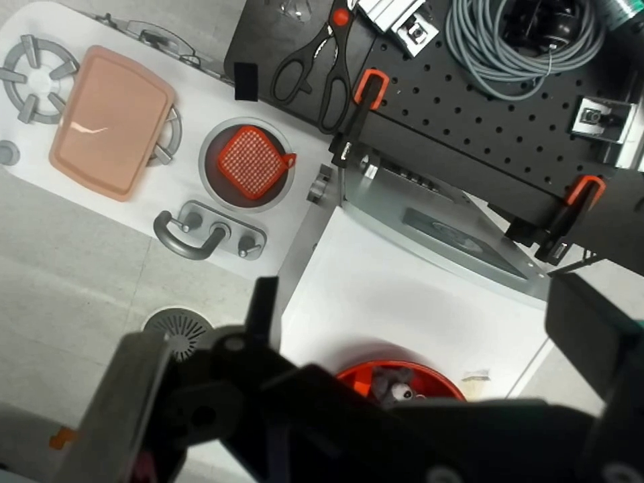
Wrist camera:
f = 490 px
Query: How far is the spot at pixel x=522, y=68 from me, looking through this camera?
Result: Around 0.501 metres.
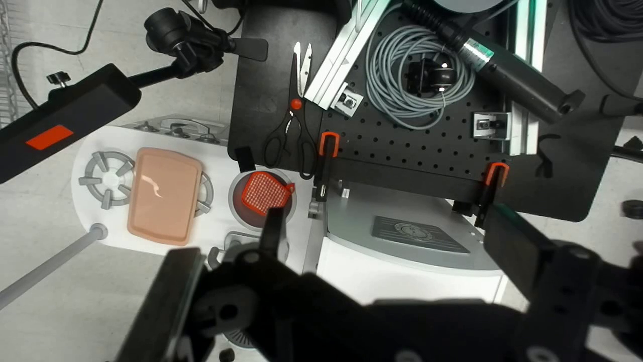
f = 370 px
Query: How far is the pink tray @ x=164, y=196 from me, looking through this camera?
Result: Around 0.868 metres.
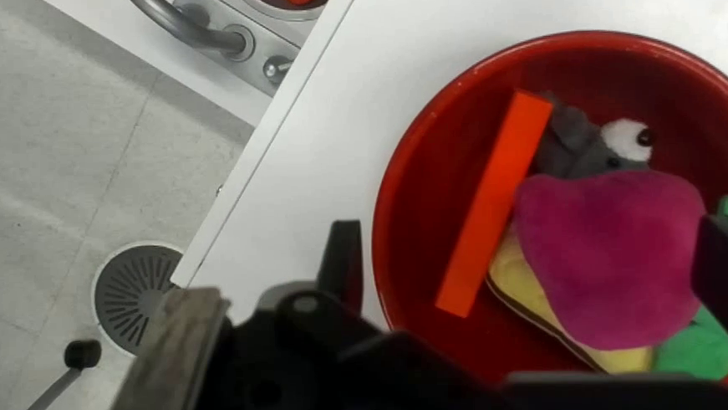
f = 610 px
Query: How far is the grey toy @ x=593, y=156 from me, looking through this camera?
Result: Around 0.225 metres.
